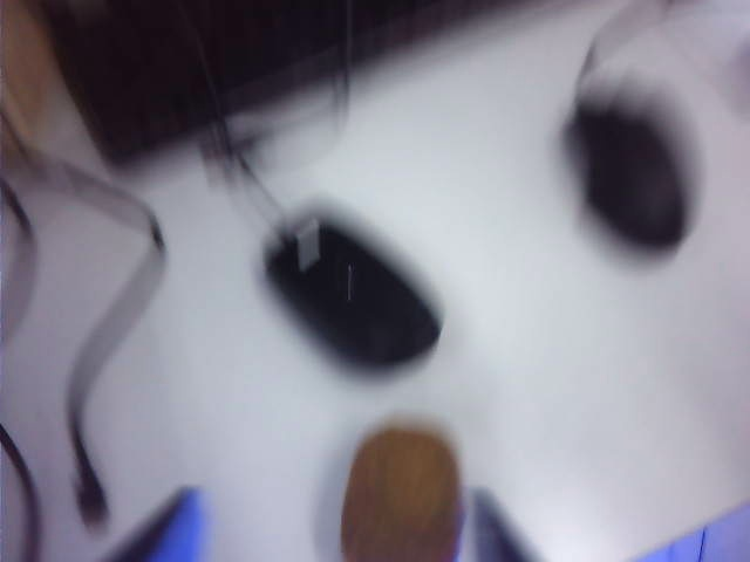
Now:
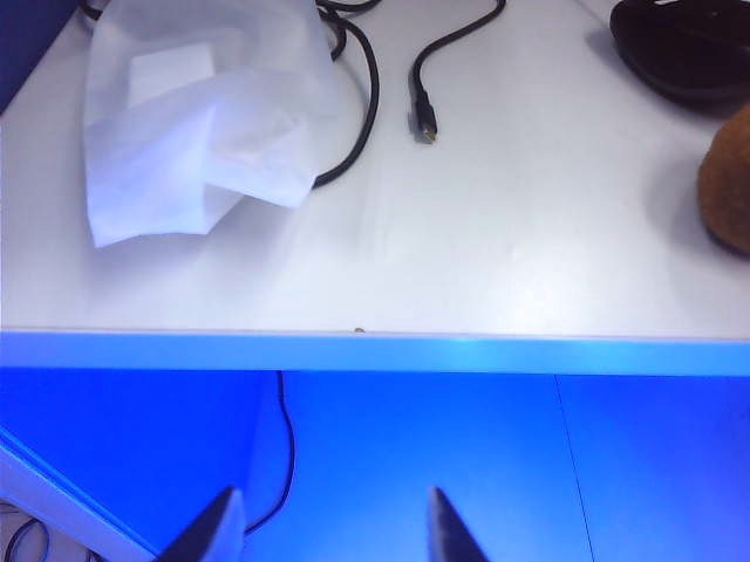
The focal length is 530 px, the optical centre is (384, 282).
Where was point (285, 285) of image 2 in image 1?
out of view
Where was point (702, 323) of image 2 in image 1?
out of view
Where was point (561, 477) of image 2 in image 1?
hidden
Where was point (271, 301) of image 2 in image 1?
out of view
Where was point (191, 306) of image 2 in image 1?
out of view
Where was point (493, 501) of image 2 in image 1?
hidden
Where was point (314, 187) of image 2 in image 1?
out of view
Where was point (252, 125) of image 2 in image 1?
out of view
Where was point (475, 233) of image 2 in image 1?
out of view
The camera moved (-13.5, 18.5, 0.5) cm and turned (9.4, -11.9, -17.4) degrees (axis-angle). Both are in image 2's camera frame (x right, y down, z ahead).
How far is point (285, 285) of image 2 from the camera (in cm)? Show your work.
Match in image 1: out of view, so can't triangulate
Depth ~ 20.3 cm
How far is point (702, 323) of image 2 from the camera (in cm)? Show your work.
Match in image 1: out of view, so can't triangulate
Depth ~ 19.8 cm
